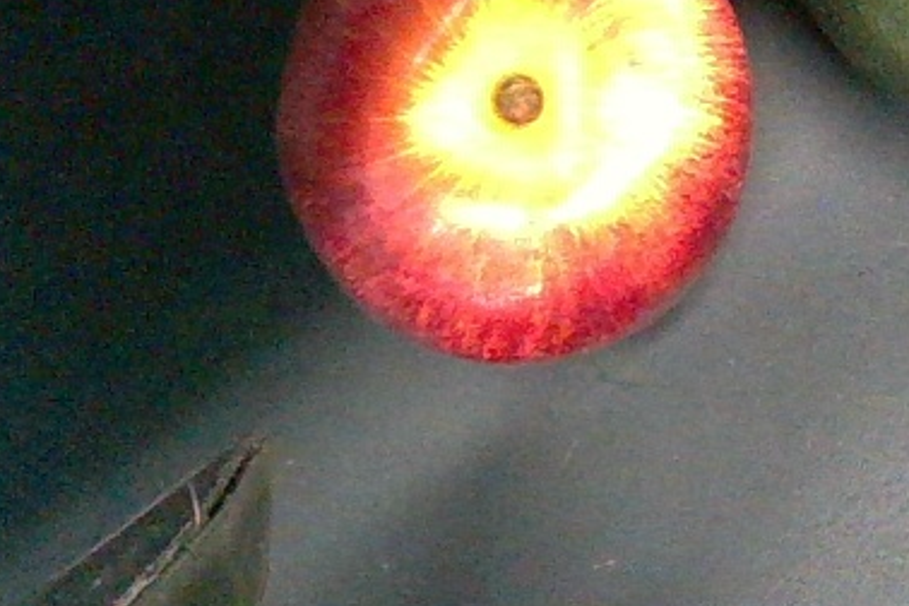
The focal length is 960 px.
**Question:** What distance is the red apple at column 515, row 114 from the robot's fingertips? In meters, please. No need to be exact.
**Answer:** 0.06 m.

